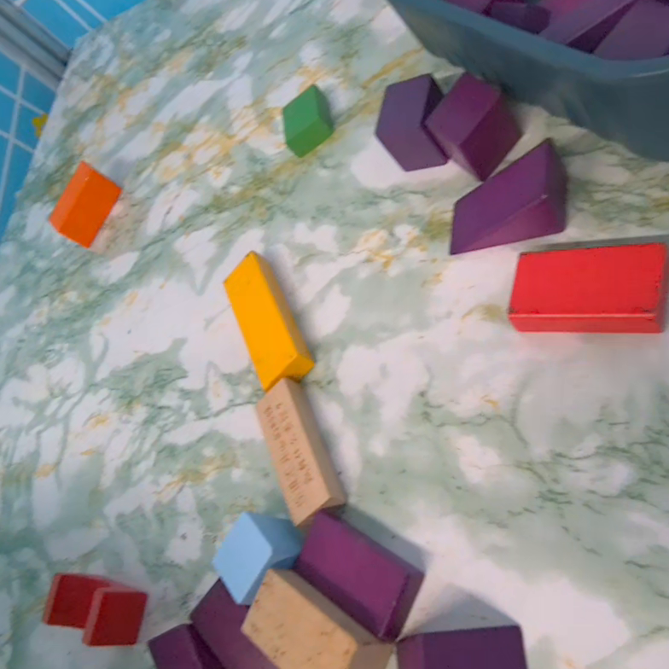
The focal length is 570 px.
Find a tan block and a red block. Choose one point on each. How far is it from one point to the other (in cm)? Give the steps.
Tan block: at (312, 641), depth ≈ 23.4 cm
Red block: at (579, 288), depth ≈ 22.9 cm
Difference across the image ≈ 17.1 cm
Depth difference = 23.4 - 22.9 = 0.5 cm
Total distance = sqrt(difference across the image^2 + depth difference^2) = sqrt(17.1^2 + 0.5^2) = 17.1 cm
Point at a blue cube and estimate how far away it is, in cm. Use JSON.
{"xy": [261, 544], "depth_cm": 26.2}
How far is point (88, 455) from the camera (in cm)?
40.2
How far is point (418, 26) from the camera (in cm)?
28.5
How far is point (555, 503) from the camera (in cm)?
22.7
